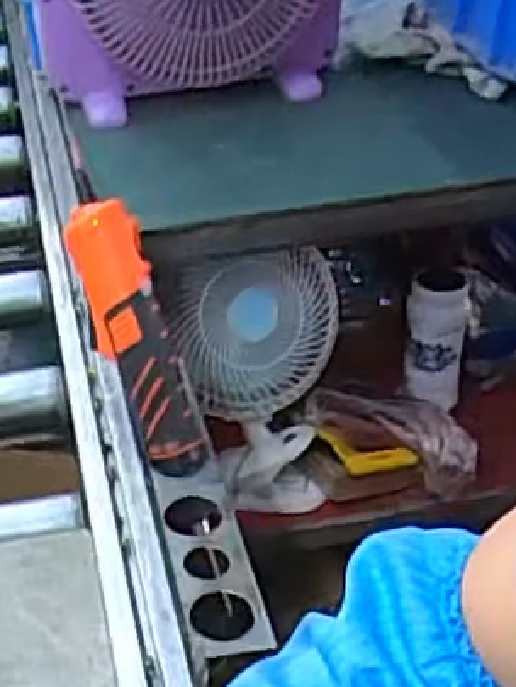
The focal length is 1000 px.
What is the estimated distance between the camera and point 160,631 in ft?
1.843

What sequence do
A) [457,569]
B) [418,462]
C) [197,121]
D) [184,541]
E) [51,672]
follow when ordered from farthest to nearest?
[418,462] → [197,121] → [184,541] → [51,672] → [457,569]

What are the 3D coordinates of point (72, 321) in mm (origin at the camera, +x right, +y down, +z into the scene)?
(-159, -17, 846)

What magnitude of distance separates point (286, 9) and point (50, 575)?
0.641 metres

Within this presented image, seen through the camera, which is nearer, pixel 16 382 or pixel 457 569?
pixel 457 569

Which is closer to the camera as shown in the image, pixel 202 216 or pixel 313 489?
pixel 202 216

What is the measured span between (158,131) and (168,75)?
0.372 ft

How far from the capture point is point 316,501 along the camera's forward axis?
1151 mm

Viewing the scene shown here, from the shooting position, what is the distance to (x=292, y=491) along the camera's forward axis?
1158 millimetres

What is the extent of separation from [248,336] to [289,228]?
0.144 metres

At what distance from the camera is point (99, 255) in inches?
26.46

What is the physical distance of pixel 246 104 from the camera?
104.3 cm

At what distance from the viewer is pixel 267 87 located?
1073 mm

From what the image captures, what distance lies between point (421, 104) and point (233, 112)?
191mm

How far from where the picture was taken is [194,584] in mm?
617

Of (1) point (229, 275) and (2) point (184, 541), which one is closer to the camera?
(2) point (184, 541)

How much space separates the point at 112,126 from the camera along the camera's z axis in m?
1.035

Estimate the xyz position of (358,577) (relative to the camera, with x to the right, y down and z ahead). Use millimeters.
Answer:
(38, 88, 370)

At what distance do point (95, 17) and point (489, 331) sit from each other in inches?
26.81

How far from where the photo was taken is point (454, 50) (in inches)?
43.16

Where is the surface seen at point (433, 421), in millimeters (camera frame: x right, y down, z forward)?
(200, 92, 1160)

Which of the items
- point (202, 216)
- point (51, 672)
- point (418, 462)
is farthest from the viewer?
point (418, 462)

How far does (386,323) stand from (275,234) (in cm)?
48.0
